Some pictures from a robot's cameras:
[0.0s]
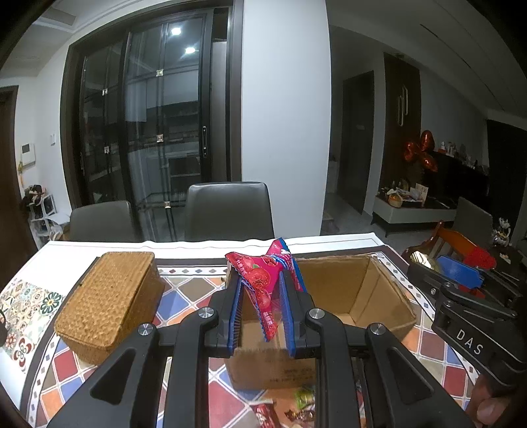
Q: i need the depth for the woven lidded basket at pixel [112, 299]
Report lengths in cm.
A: 26.6 centimeters
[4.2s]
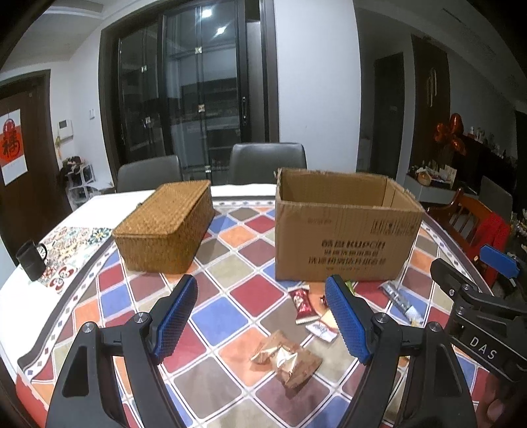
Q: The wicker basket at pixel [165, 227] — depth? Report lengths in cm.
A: 33.2 centimeters
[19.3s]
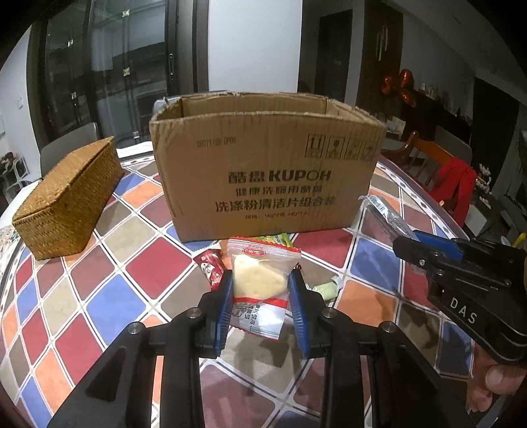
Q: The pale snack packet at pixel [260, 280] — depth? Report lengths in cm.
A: 11.2 centimeters
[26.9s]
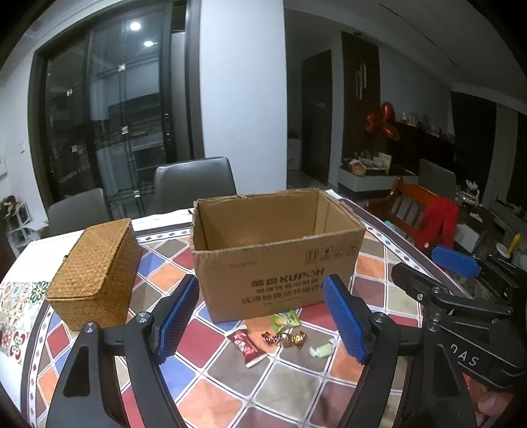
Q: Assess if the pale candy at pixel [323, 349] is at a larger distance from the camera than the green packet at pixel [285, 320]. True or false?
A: False
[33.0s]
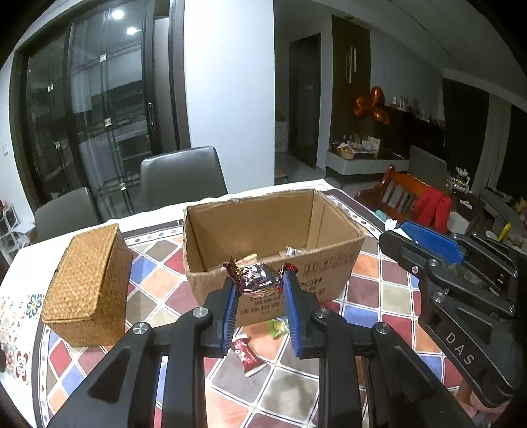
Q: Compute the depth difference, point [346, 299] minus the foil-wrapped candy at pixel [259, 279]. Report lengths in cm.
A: 22.6 centimeters
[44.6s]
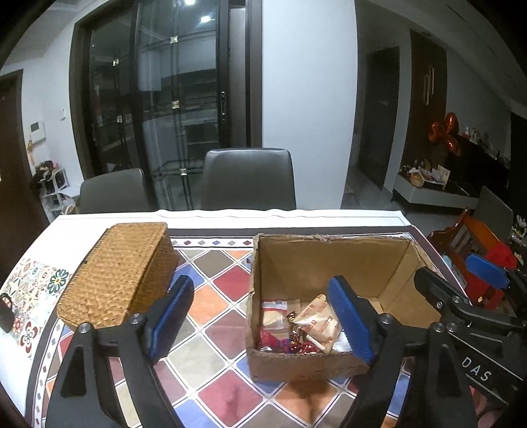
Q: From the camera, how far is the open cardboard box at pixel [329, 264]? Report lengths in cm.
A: 26.8 centimeters
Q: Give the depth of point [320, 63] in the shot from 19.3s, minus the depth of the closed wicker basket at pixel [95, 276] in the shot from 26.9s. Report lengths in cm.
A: 222.5 centimeters
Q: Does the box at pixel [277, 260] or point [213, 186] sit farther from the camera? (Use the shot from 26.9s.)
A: Point [213, 186]
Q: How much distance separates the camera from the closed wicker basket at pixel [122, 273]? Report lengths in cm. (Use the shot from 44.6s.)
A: 26.4 centimeters
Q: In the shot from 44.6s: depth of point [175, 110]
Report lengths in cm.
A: 116.0 centimeters
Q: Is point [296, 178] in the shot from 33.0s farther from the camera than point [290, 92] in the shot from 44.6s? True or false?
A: True
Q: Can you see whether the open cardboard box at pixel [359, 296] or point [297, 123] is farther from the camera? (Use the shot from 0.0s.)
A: Point [297, 123]
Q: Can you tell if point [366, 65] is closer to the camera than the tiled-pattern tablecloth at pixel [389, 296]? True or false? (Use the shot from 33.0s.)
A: False
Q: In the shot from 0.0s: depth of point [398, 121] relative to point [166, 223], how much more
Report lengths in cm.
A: 25.1 centimeters
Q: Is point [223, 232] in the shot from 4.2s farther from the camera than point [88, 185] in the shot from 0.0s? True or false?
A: False
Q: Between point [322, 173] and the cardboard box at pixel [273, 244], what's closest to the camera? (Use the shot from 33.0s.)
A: The cardboard box at pixel [273, 244]
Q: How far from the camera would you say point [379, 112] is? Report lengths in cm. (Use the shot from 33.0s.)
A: 201.4 centimeters
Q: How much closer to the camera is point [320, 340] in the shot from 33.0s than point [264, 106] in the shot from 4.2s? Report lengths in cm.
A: 122.0 centimeters
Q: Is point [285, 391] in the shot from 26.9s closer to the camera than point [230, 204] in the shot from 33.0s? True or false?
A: True
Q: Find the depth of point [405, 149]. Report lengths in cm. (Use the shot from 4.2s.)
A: 203.3 centimeters
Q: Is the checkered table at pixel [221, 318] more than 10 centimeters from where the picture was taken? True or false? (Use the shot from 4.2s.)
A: True
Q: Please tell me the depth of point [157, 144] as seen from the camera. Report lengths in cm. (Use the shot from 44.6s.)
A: 130.3 centimeters
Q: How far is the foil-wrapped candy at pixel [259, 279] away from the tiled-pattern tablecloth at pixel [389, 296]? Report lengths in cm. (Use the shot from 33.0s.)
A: 35.6 centimeters
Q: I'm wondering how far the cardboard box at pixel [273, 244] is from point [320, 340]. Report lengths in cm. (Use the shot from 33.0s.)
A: 33.9 centimeters
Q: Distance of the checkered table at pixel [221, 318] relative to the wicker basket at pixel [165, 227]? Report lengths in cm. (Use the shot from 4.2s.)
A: 18.3 centimeters
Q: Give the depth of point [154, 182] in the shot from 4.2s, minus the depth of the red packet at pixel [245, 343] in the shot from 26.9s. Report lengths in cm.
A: 58.4 centimeters
